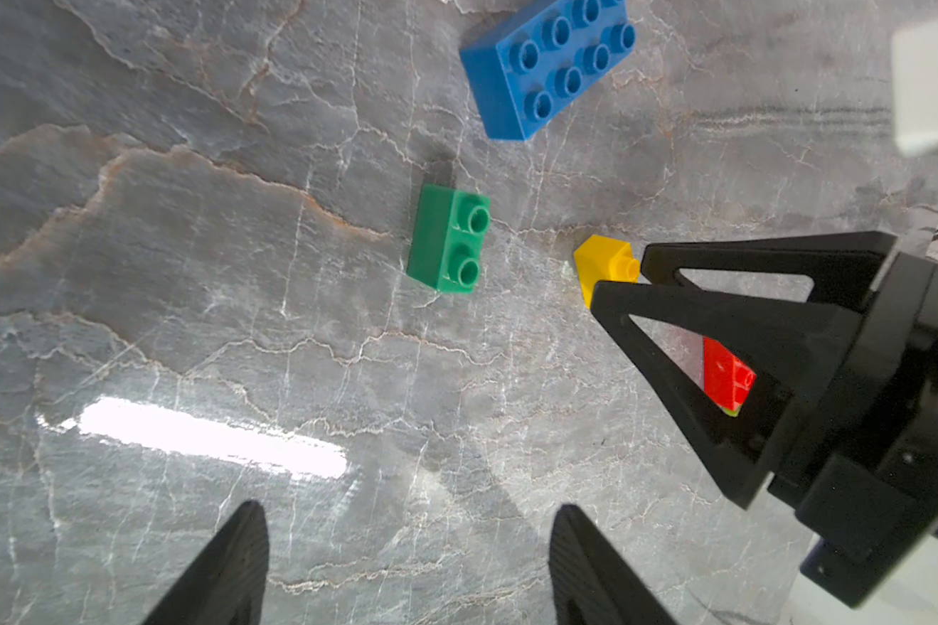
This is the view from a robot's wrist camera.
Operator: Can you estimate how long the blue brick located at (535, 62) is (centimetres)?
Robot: 6.7 cm
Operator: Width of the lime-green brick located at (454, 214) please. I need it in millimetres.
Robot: 23 mm
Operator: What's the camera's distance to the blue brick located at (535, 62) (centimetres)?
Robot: 15.2 cm
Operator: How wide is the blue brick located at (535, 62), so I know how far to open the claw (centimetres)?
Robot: 3.4 cm
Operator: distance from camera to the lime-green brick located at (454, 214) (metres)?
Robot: 0.152 m
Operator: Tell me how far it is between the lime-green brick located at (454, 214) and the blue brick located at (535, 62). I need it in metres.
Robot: 0.052 m
